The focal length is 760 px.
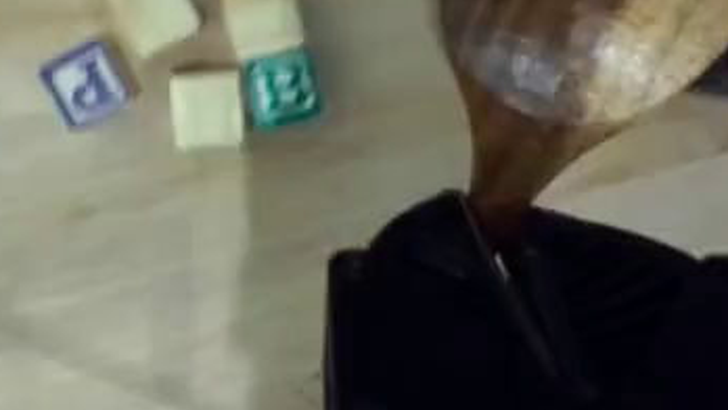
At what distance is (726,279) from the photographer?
0.164 m

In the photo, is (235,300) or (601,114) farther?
(235,300)

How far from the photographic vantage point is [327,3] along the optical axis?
0.353 m

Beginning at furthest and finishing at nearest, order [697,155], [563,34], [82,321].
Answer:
[697,155] → [82,321] → [563,34]

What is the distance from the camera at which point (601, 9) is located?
174mm

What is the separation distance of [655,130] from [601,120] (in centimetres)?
23.8

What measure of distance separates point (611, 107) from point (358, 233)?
20.7 centimetres

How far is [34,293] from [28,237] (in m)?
0.027

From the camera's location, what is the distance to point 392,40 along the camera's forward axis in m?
0.363

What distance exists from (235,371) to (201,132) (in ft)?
0.407

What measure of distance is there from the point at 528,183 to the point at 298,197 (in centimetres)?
19.2

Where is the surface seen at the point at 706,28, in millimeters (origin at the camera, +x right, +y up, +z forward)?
(77, 40, 177)

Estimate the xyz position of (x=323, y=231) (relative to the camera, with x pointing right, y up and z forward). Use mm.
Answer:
(-20, -13, 372)

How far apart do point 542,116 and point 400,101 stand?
191 mm

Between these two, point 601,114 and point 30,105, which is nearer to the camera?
point 601,114

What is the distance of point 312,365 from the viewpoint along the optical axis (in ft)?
1.253

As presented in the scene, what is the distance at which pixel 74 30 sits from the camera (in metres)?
0.331

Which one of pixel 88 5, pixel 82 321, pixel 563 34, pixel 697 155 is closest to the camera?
pixel 563 34

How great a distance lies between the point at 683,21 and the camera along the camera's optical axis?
176 mm

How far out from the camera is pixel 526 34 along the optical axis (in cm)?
17.6

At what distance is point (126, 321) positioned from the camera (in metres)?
0.358

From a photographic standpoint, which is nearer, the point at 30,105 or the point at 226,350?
the point at 30,105

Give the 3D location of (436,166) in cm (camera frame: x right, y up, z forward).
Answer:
(3.5, 1.9, 37.8)
